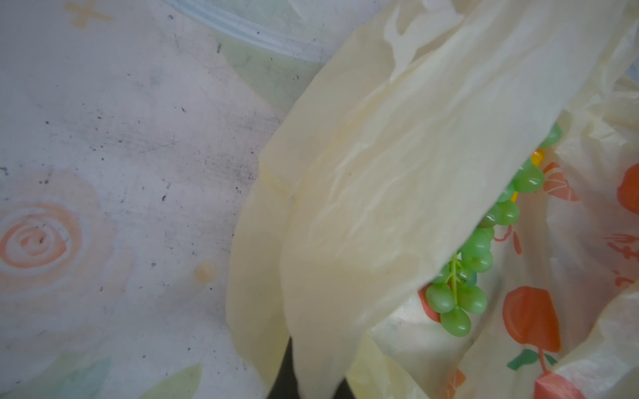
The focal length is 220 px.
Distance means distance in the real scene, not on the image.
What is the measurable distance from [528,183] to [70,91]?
0.939 feet

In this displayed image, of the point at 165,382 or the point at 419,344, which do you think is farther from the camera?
the point at 419,344

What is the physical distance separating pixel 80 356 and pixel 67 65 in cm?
15.4

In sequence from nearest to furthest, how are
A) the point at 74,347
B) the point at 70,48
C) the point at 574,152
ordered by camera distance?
1. the point at 74,347
2. the point at 70,48
3. the point at 574,152

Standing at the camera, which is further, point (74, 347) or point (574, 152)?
point (574, 152)

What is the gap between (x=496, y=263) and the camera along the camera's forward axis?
19.1 cm

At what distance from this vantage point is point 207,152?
14.8 cm

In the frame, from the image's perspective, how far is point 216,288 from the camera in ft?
0.440

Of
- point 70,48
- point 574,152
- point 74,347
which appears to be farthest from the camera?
point 574,152

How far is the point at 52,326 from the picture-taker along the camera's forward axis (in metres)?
0.111

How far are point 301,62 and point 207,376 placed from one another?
20.9cm

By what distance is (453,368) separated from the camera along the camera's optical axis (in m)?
0.164

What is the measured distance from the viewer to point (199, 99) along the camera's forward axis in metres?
0.154

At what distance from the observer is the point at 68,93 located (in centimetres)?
13.3

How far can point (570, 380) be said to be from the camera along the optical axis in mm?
130

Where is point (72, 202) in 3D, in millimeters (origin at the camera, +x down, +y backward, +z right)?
(6, -123, -131)

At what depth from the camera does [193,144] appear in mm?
147

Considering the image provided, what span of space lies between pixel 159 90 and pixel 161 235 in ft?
0.291

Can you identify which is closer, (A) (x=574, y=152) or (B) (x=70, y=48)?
(B) (x=70, y=48)

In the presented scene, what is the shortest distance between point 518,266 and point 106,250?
0.968 feet

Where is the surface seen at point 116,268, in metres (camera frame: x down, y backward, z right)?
(0.039, -0.123, -0.107)

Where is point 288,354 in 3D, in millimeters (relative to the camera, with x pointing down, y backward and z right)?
(47, -70, -7)

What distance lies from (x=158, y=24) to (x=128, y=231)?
0.439 ft
